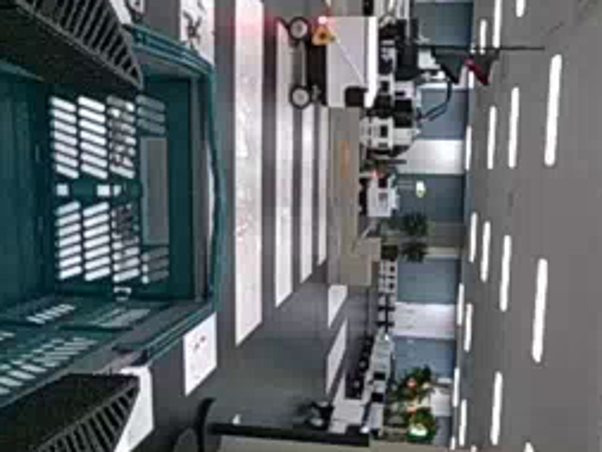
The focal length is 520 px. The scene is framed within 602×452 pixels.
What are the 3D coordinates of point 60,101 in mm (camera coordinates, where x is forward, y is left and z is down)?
(440, 199, -104)

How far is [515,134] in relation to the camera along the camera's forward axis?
311.52 inches

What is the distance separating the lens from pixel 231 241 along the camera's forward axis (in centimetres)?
311.0

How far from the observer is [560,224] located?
5.463m

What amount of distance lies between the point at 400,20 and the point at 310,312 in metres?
5.280

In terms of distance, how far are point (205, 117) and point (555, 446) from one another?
596.9 cm

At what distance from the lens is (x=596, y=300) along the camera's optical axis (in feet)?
14.152

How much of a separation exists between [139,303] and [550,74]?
6.715 m

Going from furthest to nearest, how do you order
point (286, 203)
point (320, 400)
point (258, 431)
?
1. point (320, 400)
2. point (286, 203)
3. point (258, 431)

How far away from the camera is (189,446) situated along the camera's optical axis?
8.193 feet

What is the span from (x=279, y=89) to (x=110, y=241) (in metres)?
3.774

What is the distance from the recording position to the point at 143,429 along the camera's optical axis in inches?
85.15

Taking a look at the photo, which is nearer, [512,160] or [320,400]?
[320,400]

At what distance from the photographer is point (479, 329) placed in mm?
10621

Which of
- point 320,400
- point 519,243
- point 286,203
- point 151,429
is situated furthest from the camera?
point 519,243

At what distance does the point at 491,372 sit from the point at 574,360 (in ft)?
14.513

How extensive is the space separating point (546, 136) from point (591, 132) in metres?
1.664

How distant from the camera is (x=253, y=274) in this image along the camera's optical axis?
3.573 metres

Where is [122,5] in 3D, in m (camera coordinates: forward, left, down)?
(1.909, 0.643, -0.797)

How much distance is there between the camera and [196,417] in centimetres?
269.1

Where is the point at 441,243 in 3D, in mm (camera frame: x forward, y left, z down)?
(13657, -3774, 482)

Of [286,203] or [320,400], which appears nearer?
[286,203]

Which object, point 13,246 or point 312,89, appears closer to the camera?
point 13,246
